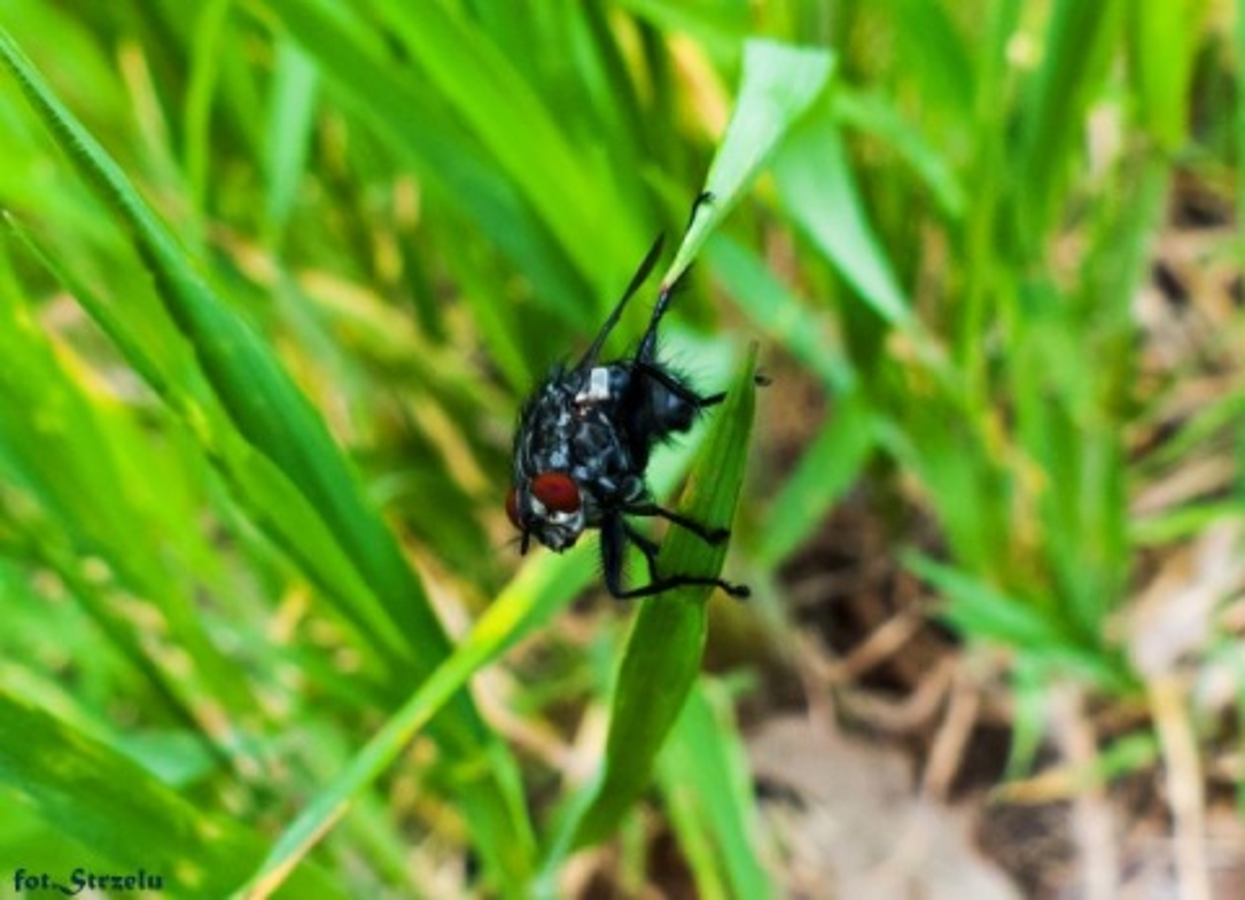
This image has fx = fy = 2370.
Operator: How far back from the lens is the spot at pixel (556, 418)? No need to be exact.
Robot: 0.08 metres from the camera.
Operator: How far back from the lens is the fly at pixel (605, 450)? No need to be exact.
Robot: 0.08 metres from the camera.
Operator: How far back from the lens is the spot at pixel (1137, 167)? No need to be exact.
Robot: 0.10 metres from the camera.
Operator: How far back from the lens is the spot at pixel (1124, 208)? No need to be exact.
Robot: 0.10 metres from the camera.
